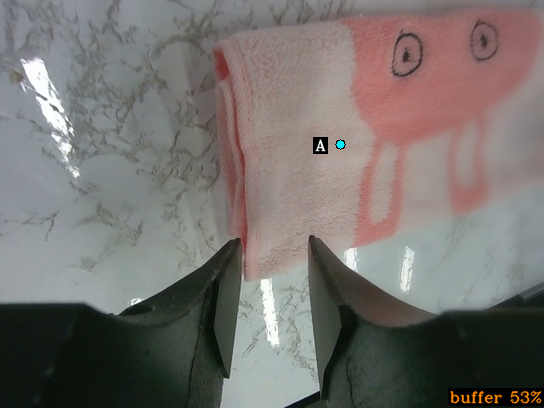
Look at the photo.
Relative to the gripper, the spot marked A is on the right.
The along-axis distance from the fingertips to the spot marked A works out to 5.3 cm.
